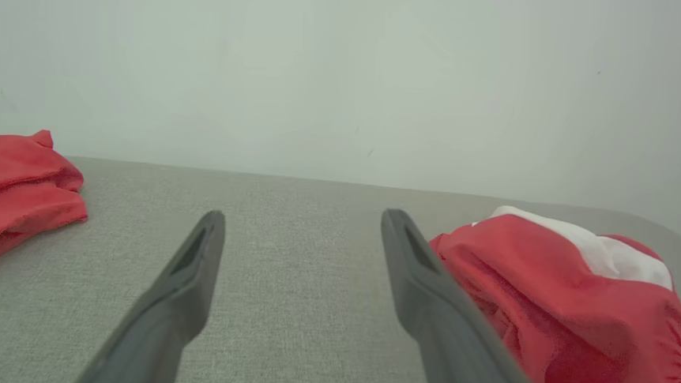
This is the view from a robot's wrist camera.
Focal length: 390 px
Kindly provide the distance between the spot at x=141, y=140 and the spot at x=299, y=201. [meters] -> The distance is about 0.352 m.
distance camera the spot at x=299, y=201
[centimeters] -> Looks like 42.8 cm.
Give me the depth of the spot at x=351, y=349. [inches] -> 10.0 in from the camera.
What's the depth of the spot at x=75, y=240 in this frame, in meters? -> The depth is 0.288 m.
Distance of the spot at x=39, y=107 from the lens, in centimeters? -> Estimated at 55.6 cm.
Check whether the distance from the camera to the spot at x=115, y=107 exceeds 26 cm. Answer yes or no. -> yes
